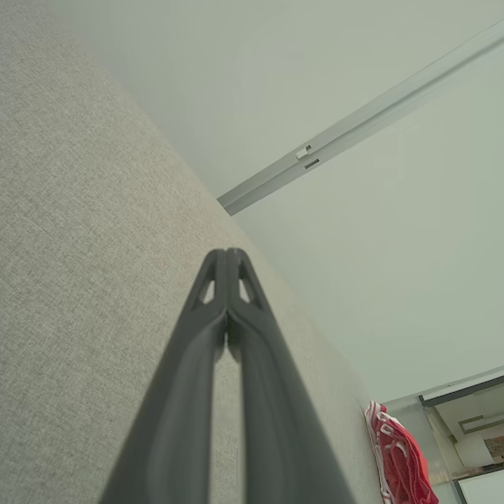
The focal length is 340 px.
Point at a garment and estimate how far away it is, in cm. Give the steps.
Location: (401, 454)
Edges: (377, 460), (419, 448)
Size in pixels = √((419 - 377)² + (460 - 448)²) = 44 px
True size ≈ 6.7 cm
Depth = focal length × true size / size in pixels = 340 × 6.7 / 44 = 51.8 cm
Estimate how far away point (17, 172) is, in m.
0.217
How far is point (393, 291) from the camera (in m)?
0.975
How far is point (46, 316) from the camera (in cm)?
19.1
